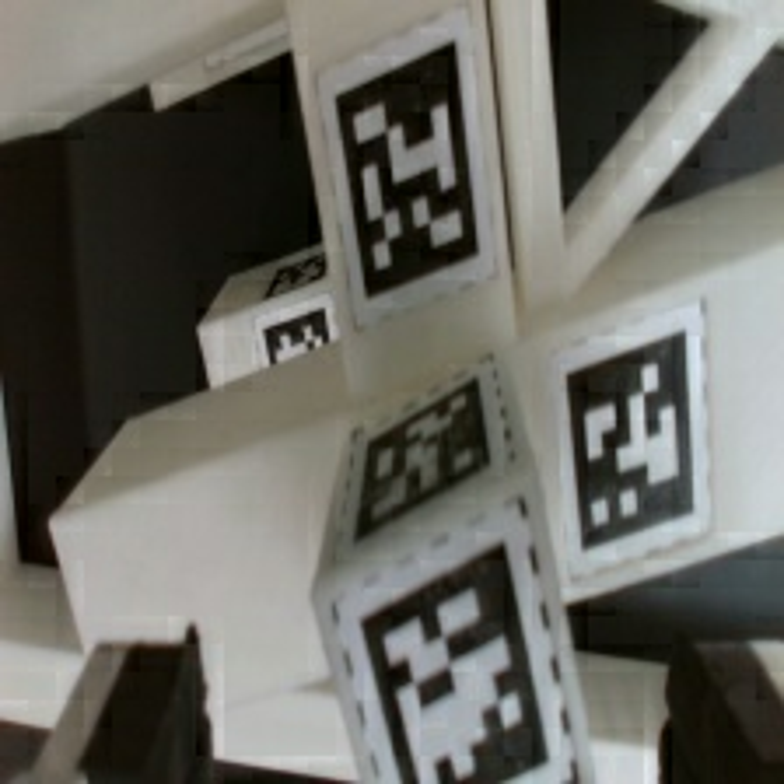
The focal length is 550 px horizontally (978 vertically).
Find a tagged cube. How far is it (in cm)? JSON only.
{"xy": [446, 631], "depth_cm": 7.3}
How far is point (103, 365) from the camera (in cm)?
21.0
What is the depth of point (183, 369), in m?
0.209
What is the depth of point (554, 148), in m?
0.098
